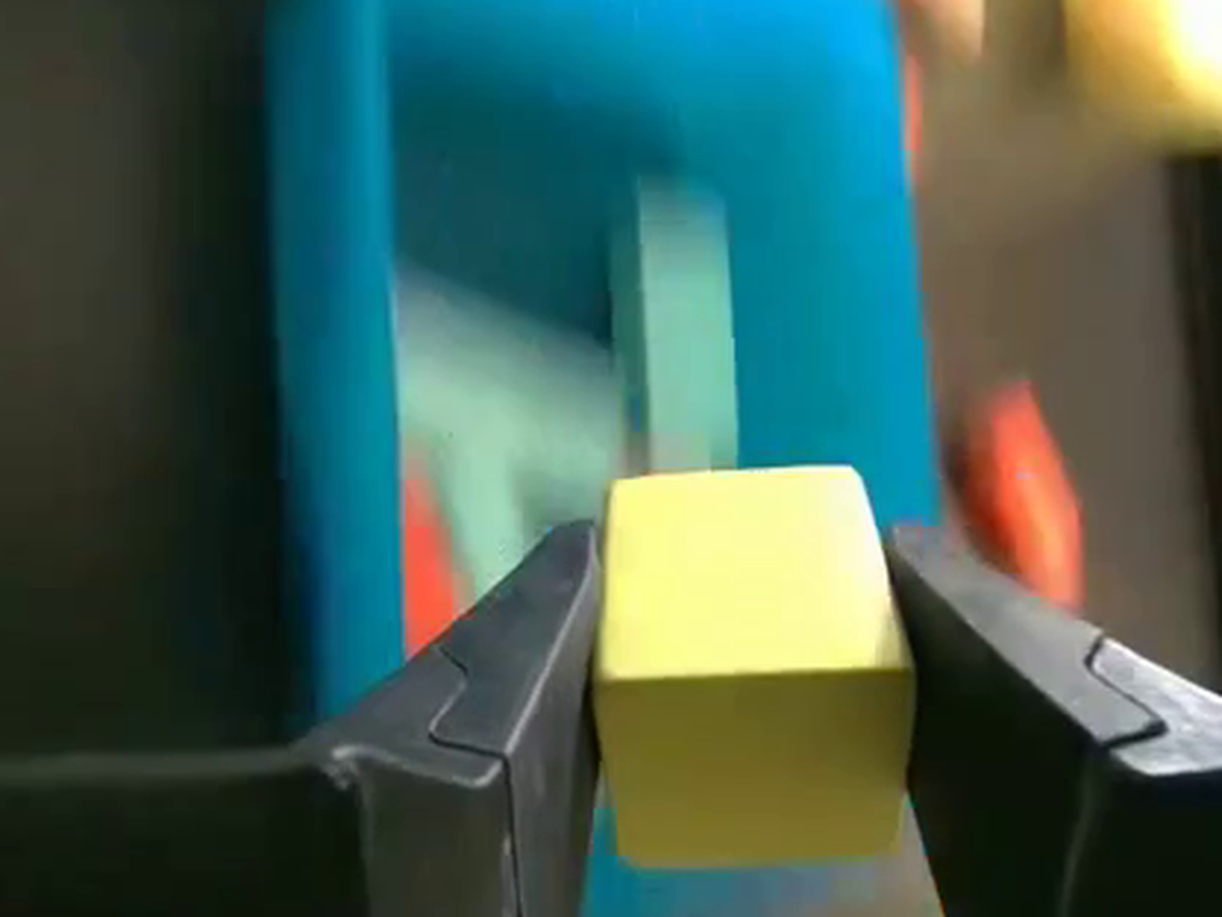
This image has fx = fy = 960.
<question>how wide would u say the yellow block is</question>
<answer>27 millimetres</answer>
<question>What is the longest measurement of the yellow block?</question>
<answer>40 millimetres</answer>
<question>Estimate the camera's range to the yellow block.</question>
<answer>83 millimetres</answer>
